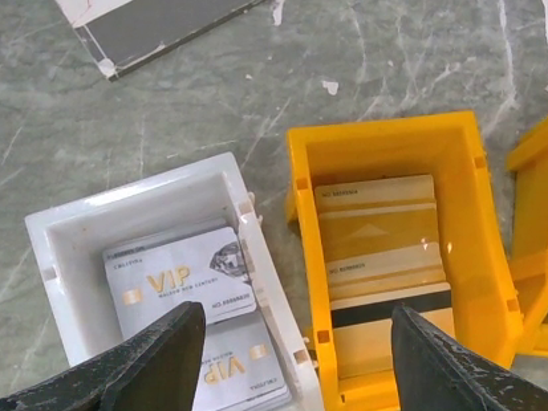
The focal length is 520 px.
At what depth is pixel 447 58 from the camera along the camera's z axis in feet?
1.38

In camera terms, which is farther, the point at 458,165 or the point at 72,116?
the point at 72,116

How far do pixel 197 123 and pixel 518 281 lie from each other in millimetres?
255

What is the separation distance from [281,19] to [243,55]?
0.145 ft

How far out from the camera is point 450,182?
346mm

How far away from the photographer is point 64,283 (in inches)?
11.15

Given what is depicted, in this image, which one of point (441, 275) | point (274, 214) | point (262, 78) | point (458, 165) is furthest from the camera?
point (262, 78)

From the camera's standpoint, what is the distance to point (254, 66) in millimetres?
409

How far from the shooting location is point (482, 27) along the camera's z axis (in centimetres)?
43.1

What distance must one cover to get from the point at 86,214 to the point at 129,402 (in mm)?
229

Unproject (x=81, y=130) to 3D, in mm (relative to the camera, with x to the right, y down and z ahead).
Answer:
(-138, -53, 388)

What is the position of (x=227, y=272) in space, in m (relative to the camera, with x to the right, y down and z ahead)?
(-0.030, 0.044, 0.339)

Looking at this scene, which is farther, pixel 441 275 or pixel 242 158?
pixel 242 158

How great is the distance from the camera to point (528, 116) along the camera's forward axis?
41.3cm

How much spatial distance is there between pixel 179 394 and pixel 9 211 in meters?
0.30

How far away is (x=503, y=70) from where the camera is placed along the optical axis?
422mm

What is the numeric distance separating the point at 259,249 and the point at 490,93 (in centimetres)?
24.7

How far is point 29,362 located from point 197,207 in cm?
15.3

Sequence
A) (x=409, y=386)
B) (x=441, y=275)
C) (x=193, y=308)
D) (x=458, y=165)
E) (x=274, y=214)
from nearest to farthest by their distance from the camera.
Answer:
(x=409, y=386), (x=193, y=308), (x=458, y=165), (x=441, y=275), (x=274, y=214)

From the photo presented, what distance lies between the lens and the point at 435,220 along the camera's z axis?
0.36 m

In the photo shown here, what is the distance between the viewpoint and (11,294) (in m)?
0.35

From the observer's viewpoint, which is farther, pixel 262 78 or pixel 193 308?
pixel 262 78

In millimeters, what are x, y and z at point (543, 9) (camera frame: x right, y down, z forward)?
(228, -165, 439)
